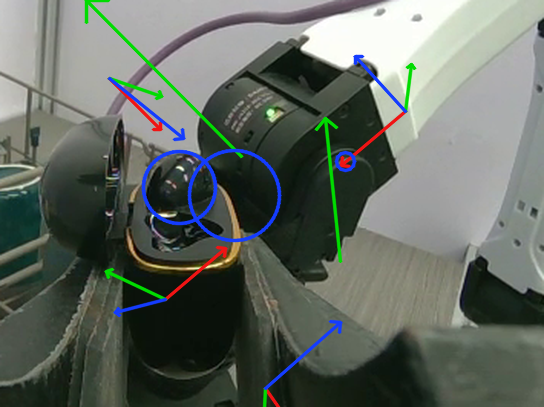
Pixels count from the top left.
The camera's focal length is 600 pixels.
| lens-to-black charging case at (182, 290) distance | 4 in |
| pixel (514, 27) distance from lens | 12 in |
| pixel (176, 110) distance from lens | 36 in |
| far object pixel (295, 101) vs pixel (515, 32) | pixel (515, 32) |
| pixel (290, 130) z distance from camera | 10 in |
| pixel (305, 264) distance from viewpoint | 11 in |
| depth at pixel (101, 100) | 38 in |
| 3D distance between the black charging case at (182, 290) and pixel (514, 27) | 10 in |
